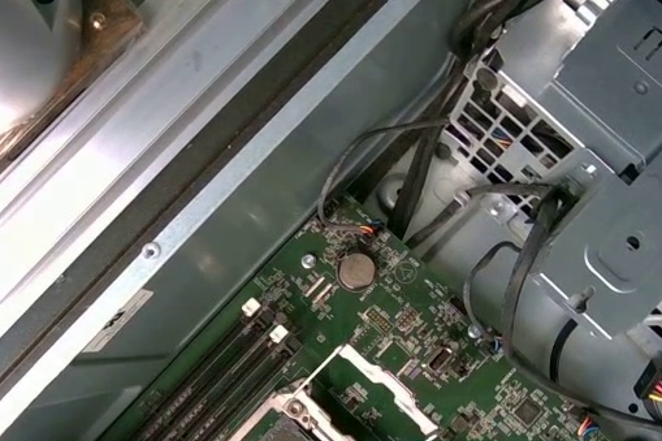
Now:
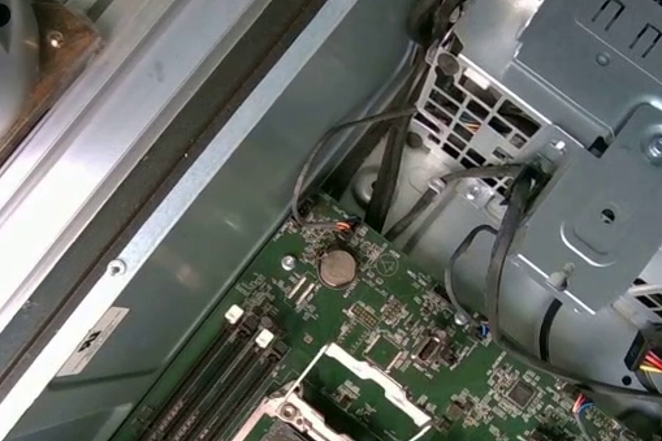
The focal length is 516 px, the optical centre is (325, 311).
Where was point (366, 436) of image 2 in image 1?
[369, 439]
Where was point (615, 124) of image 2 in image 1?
[648, 153]
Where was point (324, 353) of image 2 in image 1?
[338, 353]
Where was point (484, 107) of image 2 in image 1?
[518, 124]
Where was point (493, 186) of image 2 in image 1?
[517, 204]
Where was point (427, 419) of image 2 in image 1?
[433, 428]
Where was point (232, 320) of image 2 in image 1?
[248, 313]
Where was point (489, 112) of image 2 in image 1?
[523, 130]
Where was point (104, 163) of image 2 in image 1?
[135, 146]
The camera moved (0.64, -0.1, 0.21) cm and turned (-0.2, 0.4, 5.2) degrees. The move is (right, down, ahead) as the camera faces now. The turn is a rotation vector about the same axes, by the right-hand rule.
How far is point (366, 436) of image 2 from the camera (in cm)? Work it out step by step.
Match in image 1: (369, 439)
Lens distortion: small
Corrected for the turn = (369, 439) rotated by (0.2, -0.4, -5.2) degrees = (377, 433)
Parallax in x = 377 - 366 = 11 px
Pixels from centre = 377 - 325 = 52 px
Depth = (focal length * move right - pixels from centre * move ahead) / parallax = (516 * 0.64 - 52 * 0.21) / 11 = (330.24 - 10.92) / 11 = 319.32 / 11 = 29.0 cm
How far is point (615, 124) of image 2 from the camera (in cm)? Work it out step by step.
Match in image 1: (648, 153)
Lens distortion: small
Corrected for the turn = (648, 153) rotated by (0.2, -0.4, -5.2) degrees = (628, 123)
Parallax in x = 628 - 615 = 13 px
Pixels from centre = 628 - 325 = 303 px
Depth = (focal length * move right - pixels from centre * move ahead) / parallax = (516 * 0.64 - 303 * 0.21) / 13 = (330.24 - 63.63) / 13 = 266.61 / 13 = 20.5 cm
